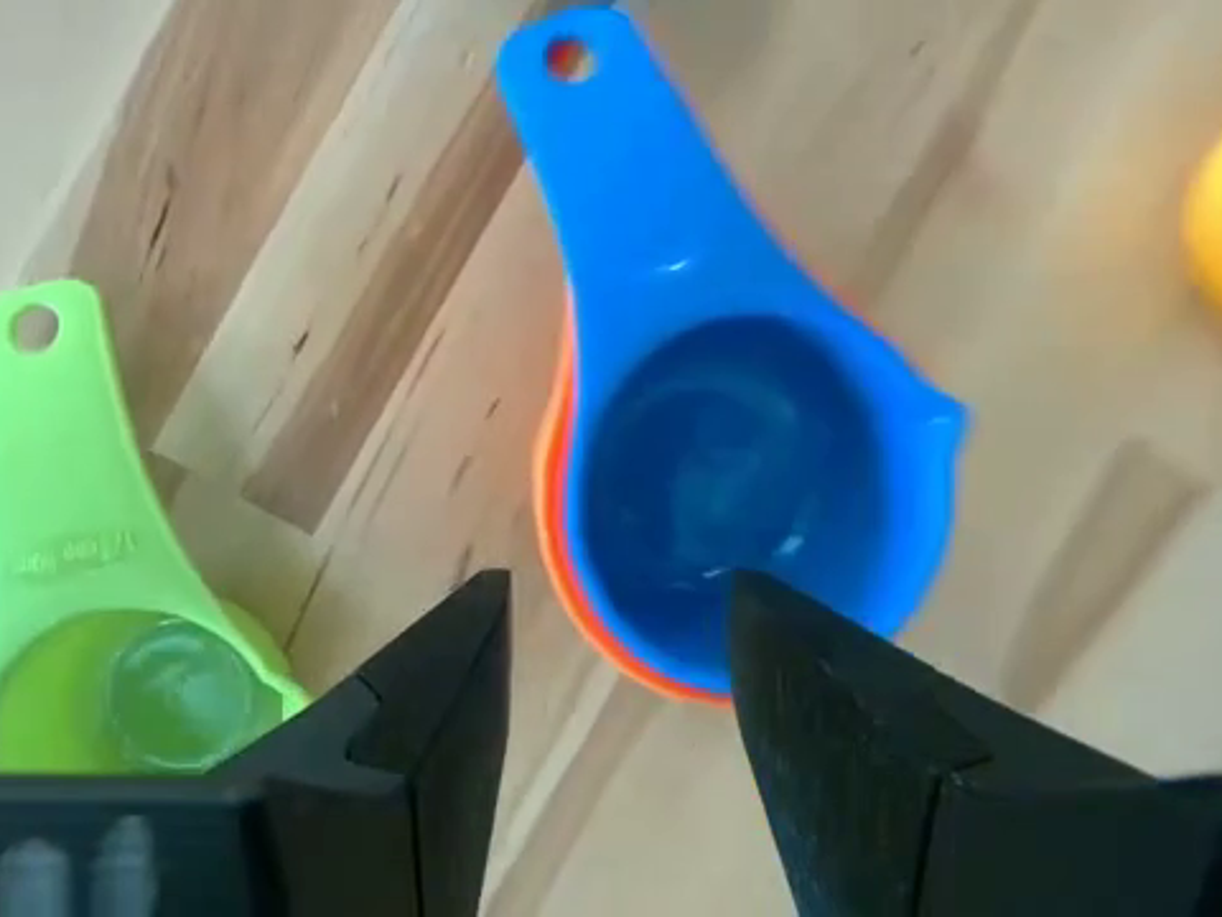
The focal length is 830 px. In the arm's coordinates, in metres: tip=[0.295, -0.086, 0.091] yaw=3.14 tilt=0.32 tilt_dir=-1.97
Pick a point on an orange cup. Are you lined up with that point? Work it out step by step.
Orange cup: at (576, 604)
Going straight down, the gripper lands at: (578, 554)
Error right in the picture ≈ 0.001 m
Error up in the picture ≈ -0.010 m
Picture right, in the arm's axes = (cos(yaw), sin(yaw)) = (cos(3.14), sin(3.14)) = (-1.000, 0.002)
Picture up, in the arm's axes = (-sin(yaw), cos(yaw)) = (-0.002, -1.000)
Move = error right × picture right + error up × picture up = 0.001 × (-1.000, 0.002) + (-0.010) × (-0.002, -1.000) = (-0.001, 0.010) m
Target = tip + move = (0.295, -0.086) + (-0.001, 0.010) = (0.294, -0.076) m
Length of the move = √((-0.001)² + 0.010²) = 0.010 m
Lined up (within 0.02 m)? 0.010 < 0.02, so yes
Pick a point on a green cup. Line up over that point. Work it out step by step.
Green cup: at (90, 648)
Going straight down, the gripper lands at: (578, 554)
Error right in the picture ≈ -0.104 m
Error up in the picture ≈ -0.025 m
Picture right, in the arm's axes = (cos(yaw), sin(yaw)) = (cos(3.14), sin(3.14)) = (-1.000, 0.002)
Picture up, in the arm's axes = (-sin(yaw), cos(yaw)) = (-0.002, -1.000)
Move = error right × picture right + error up × picture up = -0.104 × (-1.000, 0.002) + (-0.025) × (-0.002, -1.000) = (0.104, 0.025) m
Target = tip + move = (0.295, -0.086) + (0.104, 0.025) = (0.399, -0.061) m
Length of the move = √(0.104² + 0.025²) = 0.107 m
Lined up to begin with (within 0.02 m)? 0.107 ≥ 0.02, so no
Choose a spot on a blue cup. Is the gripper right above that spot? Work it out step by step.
Blue cup: at (737, 485)
Going straight down, the gripper lands at: (578, 554)
Error right in the picture ≈ 0.043 m
Error up in the picture ≈ 0.010 m
Picture right, in the arm's axes = (cos(yaw), sin(yaw)) = (cos(3.14), sin(3.14)) = (-1.000, 0.002)
Picture up, in the arm's axes = (-sin(yaw), cos(yaw)) = (-0.002, -1.000)
Move = error right × picture right + error up × picture up = 0.043 × (-1.000, 0.002) + 0.010 × (-0.002, -1.000) = (-0.043, -0.010) m
Target = tip + move = (0.295, -0.086) + (-0.043, -0.010) = (0.252, -0.096) m
Length of the move = √((-0.043)² + (-0.010)²) = 0.044 m
Lined up (within 0.02 m)? 0.044 ≥ 0.02, so no
